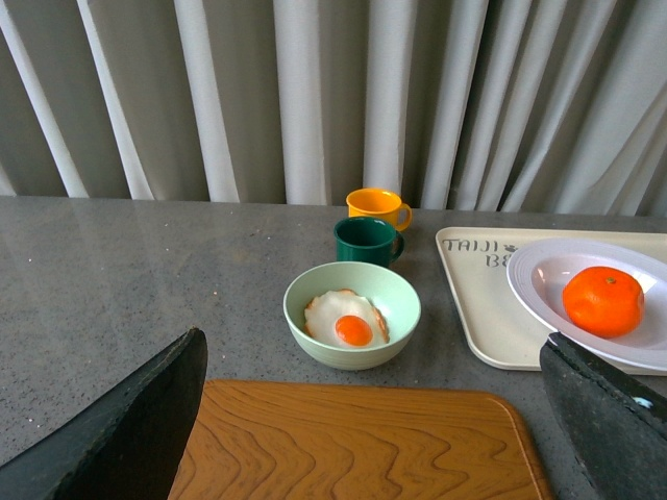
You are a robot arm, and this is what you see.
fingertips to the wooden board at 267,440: 25.1 cm.
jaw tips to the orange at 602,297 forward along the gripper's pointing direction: 25.4 cm.
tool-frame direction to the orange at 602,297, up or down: Down.
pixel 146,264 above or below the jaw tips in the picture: Above.
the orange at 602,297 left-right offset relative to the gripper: Right 25.8 cm.
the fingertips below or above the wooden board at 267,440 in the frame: Above.
